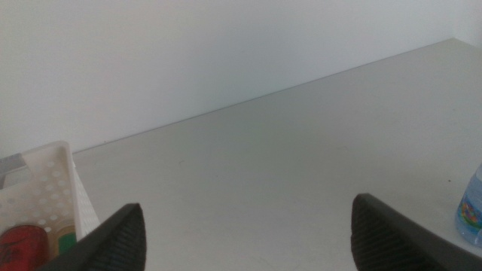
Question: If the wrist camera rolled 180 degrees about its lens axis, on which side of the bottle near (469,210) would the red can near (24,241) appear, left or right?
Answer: Right.

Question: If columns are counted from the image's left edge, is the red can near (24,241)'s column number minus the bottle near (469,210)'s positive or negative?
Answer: Negative.

